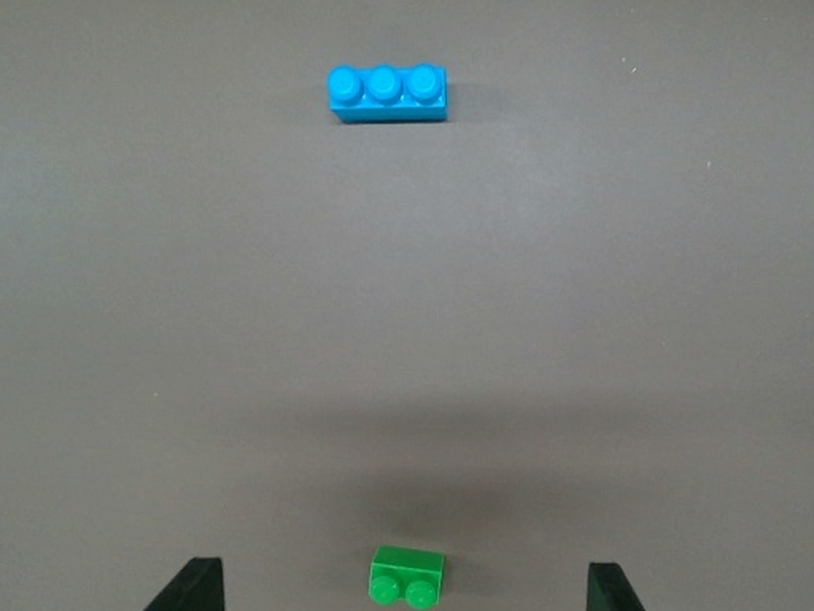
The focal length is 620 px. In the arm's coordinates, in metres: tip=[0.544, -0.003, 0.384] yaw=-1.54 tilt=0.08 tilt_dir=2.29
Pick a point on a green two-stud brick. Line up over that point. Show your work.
Green two-stud brick: at (407, 573)
Spot straight below the gripper: (461, 351)
Error right in the image ≈ -0.050 m
Error up in the image ≈ -0.193 m
Image right, in the arm's axes = (cos(yaw), sin(yaw)) = (cos(-1.54), sin(-1.54)) = (0.031, -1.000)
Image up, in the arm's axes = (-sin(yaw), cos(yaw)) = (1.000, 0.031)
Move = error right × image right + error up × image up = -0.050 × (0.031, -1.000) + (-0.193) × (1.000, 0.031) = (-0.195, 0.044) m
Target = tip + move = (0.544, -0.003) + (-0.195, 0.044) = (0.349, 0.041) m
Length of the move = √((-0.195)² + 0.044²) = 0.200 m
Already lined up (within 0.02 m)? 0.200 ≥ 0.02, so no
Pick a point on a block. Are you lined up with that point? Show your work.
Block: at (383, 94)
Spot straight below the gripper: (461, 351)
Error right in the image ≈ -0.056 m
Error up in the image ≈ 0.211 m
Image right, in the arm's axes = (cos(yaw), sin(yaw)) = (cos(-1.54), sin(-1.54)) = (0.031, -1.000)
Image up, in the arm's axes = (-sin(yaw), cos(yaw)) = (1.000, 0.031)
Move = error right × image right + error up × image up = -0.056 × (0.031, -1.000) + 0.211 × (1.000, 0.031) = (0.209, 0.063) m
Target = tip + move = (0.544, -0.003) + (0.209, 0.063) = (0.753, 0.060) m
Length of the move = √(0.209² + 0.063²) = 0.218 m
Lined up (within 0.02 m)? 0.218 ≥ 0.02, so no
